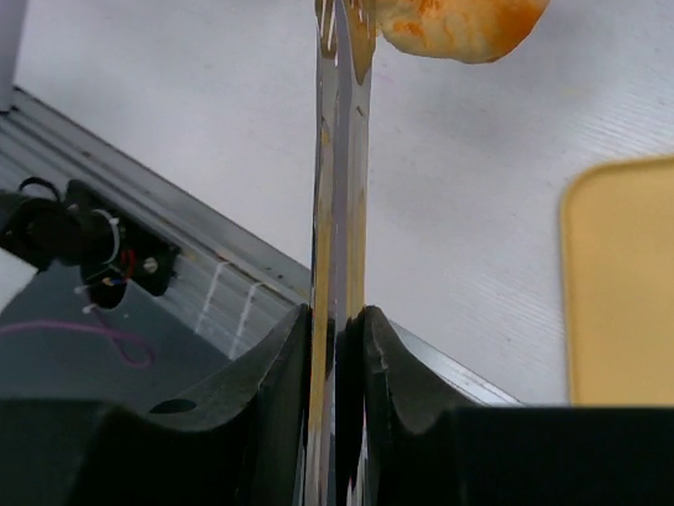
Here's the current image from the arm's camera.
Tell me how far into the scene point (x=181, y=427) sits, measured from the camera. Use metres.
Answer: 0.042 m
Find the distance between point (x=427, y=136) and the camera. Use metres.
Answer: 0.410 m
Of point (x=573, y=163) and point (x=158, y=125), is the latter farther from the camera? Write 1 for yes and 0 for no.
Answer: 1
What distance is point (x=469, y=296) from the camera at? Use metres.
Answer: 0.405 m
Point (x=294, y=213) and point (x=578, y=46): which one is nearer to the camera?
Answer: Point (x=578, y=46)
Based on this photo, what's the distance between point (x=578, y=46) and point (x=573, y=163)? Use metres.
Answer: 0.085 m
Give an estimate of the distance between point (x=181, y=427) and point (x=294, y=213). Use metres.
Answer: 0.445 m
